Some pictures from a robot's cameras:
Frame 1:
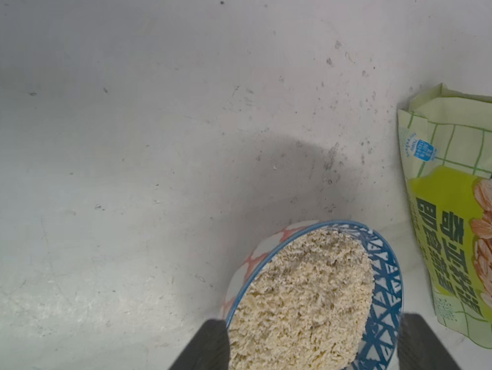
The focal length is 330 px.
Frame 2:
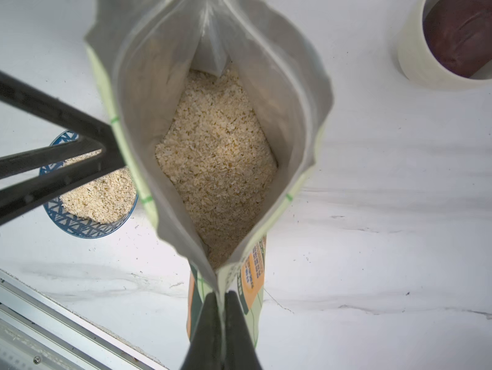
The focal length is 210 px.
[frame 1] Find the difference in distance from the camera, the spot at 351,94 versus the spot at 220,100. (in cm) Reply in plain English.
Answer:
My estimate is 3.5 centimeters.
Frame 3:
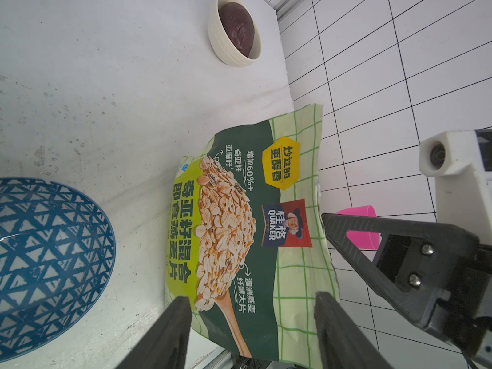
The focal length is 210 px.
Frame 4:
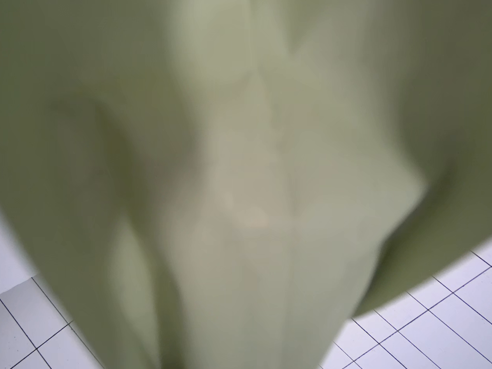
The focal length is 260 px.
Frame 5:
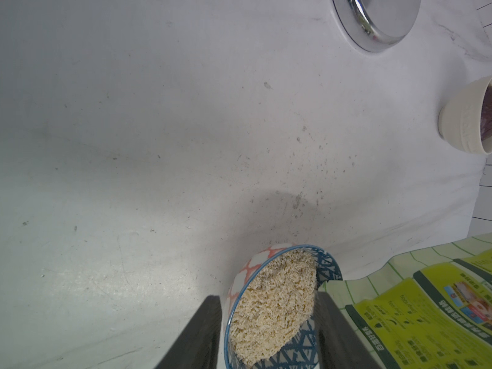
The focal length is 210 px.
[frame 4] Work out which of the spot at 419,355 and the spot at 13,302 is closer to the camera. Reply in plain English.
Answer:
It looks like the spot at 13,302 is nearer.
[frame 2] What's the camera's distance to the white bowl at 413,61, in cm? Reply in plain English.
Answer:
Roughly 25.5 centimeters.
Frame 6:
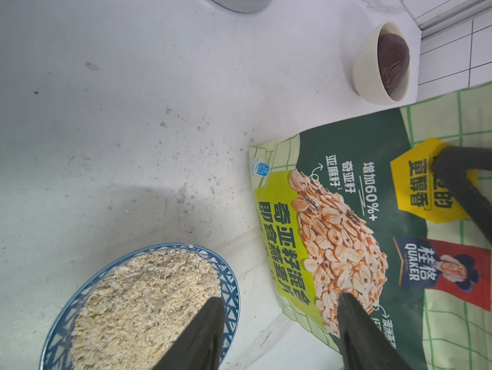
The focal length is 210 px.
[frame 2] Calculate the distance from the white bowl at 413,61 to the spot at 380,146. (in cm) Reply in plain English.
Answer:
~9.0 centimeters
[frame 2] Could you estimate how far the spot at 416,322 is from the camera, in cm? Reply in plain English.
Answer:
It's 28.7 centimeters away.
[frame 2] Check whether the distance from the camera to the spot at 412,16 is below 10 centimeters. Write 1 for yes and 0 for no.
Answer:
0
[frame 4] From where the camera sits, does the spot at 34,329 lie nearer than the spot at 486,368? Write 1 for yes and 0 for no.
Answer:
1
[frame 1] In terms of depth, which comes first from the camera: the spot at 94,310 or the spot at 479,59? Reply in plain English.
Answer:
The closer one is the spot at 94,310.
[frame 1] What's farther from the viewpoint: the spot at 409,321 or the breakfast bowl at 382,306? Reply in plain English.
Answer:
I'd go with the breakfast bowl at 382,306.
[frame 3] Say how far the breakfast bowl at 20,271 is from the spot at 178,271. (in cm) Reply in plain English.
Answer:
It comes to 13.1 centimeters.
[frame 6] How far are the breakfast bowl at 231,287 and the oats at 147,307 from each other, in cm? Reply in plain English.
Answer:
Approximately 6.3 centimeters.
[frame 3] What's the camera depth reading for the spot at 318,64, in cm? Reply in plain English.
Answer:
It's 60.8 centimeters away.
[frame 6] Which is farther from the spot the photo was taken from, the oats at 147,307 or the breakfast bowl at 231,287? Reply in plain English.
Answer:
The breakfast bowl, I'd say.
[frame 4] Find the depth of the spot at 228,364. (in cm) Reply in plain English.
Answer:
It's 7.2 centimeters away.
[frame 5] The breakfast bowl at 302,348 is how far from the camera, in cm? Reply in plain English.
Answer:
18.9 centimeters from the camera.
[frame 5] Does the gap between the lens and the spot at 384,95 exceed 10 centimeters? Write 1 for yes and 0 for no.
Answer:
1
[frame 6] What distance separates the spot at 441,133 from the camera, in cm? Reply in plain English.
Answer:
8.7 centimeters or so.
